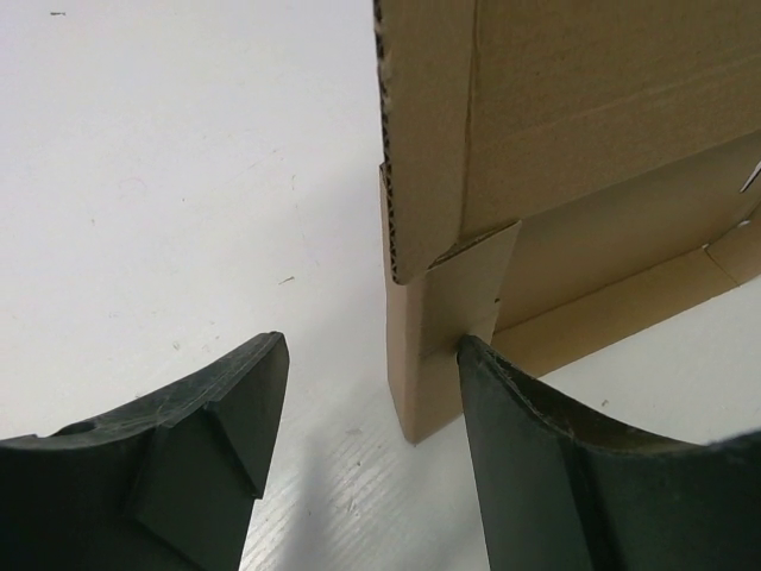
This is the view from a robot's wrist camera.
Seen from the wrist camera, the cardboard at x=598, y=125 is offset from the fingertips by 2.1 inches to the right.
Moving straight along its axis, the tool tip reaches the level of the cardboard at x=598, y=125 after 0.5 inches.
